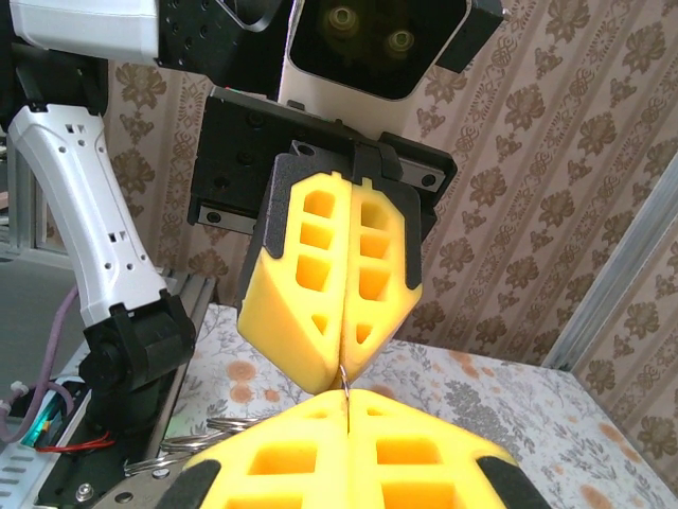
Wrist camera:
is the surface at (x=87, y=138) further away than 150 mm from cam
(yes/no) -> yes
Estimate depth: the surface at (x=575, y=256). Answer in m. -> around 0.783 m
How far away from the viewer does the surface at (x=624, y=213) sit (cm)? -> around 75.2 cm
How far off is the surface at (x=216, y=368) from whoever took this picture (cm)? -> around 54.2 cm
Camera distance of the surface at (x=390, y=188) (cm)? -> around 14.3 cm
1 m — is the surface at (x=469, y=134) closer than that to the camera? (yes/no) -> yes
